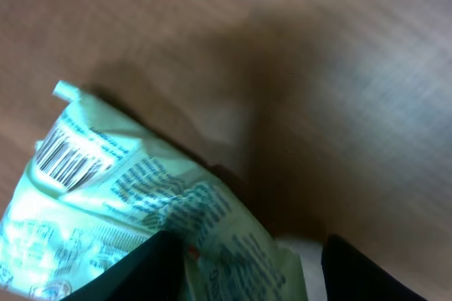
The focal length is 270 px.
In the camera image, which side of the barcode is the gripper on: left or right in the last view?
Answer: right
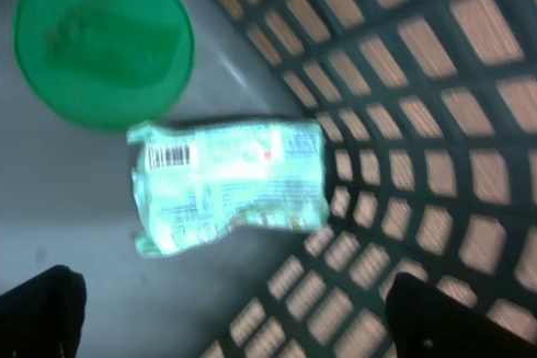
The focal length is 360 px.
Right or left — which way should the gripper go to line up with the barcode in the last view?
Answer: left
